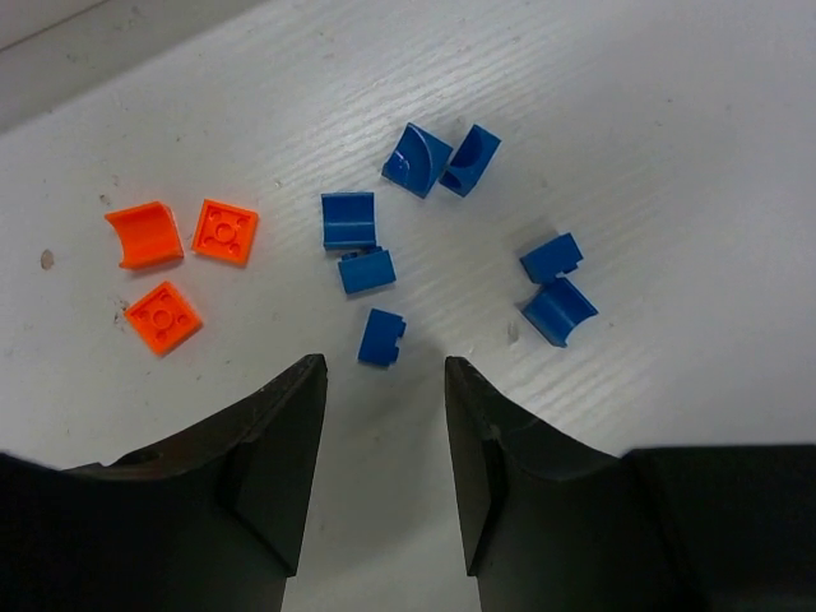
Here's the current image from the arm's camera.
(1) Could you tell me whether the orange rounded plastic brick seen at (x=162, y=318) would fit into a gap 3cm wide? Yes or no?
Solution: yes
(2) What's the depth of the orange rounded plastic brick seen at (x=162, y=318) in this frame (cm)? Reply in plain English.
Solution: The distance from the camera to the orange rounded plastic brick seen at (x=162, y=318) is 14.8cm.
